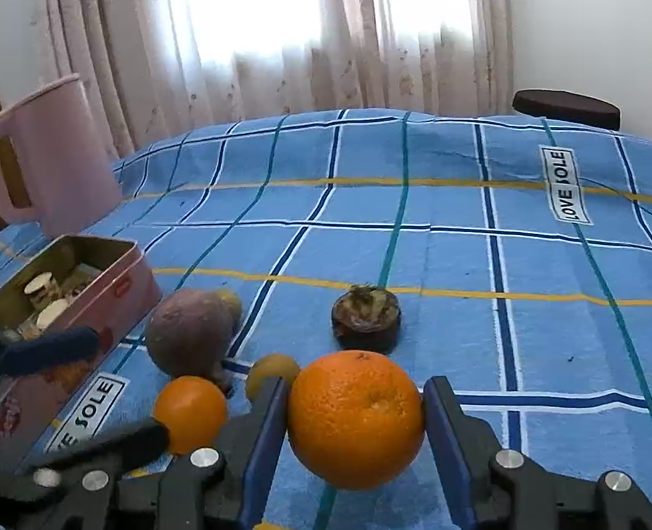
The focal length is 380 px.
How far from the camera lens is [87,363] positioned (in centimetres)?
21.4

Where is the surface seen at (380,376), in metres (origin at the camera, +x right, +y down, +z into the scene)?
(0.016, 0.034, 0.111)

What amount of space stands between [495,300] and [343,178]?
8.65 inches

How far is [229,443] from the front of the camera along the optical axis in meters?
0.085

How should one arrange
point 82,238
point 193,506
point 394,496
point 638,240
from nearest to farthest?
1. point 193,506
2. point 394,496
3. point 638,240
4. point 82,238

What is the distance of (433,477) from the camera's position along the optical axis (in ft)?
0.430

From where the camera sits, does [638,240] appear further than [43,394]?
Yes

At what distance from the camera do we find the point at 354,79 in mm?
1344

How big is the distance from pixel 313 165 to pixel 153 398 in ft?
0.960

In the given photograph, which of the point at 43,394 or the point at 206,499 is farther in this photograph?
the point at 43,394

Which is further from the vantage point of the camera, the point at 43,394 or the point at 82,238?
the point at 82,238

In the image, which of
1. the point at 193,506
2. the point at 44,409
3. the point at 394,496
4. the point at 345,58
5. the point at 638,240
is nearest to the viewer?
the point at 193,506

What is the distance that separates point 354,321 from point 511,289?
103 mm

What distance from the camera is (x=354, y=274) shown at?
10.12 inches

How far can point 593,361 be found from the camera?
0.507 feet

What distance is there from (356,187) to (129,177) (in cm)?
38.6

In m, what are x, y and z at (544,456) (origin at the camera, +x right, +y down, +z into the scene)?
(0.090, 0.079, 0.123)

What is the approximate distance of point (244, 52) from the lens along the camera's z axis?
115.5cm

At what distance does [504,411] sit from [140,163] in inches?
22.78

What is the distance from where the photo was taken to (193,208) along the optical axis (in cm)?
41.8

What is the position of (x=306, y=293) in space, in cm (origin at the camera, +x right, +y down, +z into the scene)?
(-1.3, 1.9, 24.7)

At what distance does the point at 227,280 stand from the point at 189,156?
28.4 cm

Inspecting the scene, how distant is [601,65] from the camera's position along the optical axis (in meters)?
1.584
